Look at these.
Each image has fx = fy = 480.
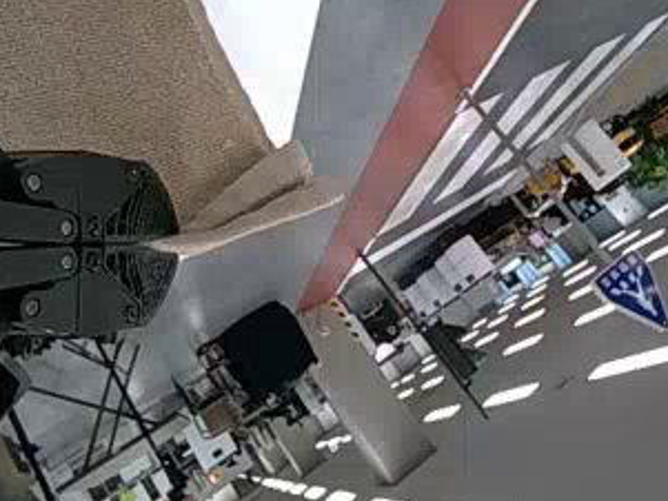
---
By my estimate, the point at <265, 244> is 12.4 feet from the camera.
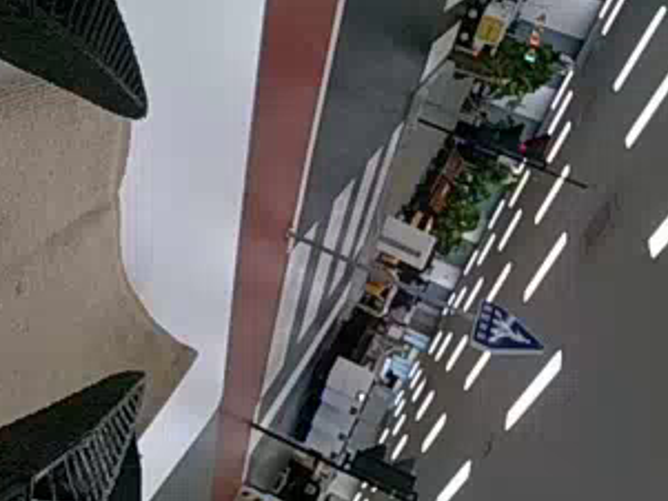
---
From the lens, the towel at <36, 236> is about 0.9 feet away.
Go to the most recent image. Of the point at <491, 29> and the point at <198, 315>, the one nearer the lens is the point at <198, 315>.
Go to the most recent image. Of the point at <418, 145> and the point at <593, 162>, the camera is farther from the point at <418, 145>.
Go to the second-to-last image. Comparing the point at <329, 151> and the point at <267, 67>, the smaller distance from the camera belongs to the point at <267, 67>.
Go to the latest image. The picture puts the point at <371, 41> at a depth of 12.2 feet.
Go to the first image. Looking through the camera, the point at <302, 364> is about 15.8 feet away.
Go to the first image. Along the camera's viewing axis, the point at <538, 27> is 10.6 feet out.
